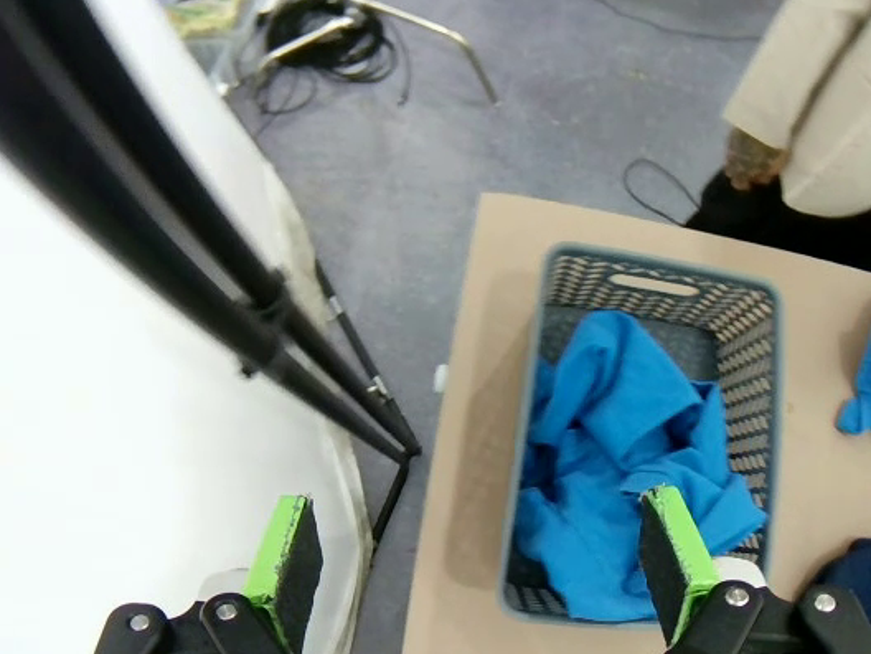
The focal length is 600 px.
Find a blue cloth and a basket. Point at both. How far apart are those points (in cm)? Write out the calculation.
Blue cloth: pixel (622, 425), depth: about 45.5 cm
Basket: pixel (715, 321), depth: about 59.0 cm
Difference in the image plane: about 14.8 cm
Depth difference = 59.0 - 45.5 = 13.5 cm
Total distance = sqrt(difference in the image plane^2 + depth difference^2) = sqrt(14.8^2 + 13.5^2) = 20.0 cm
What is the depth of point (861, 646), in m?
0.08
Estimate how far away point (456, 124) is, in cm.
164.8
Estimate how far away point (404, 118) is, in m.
1.64
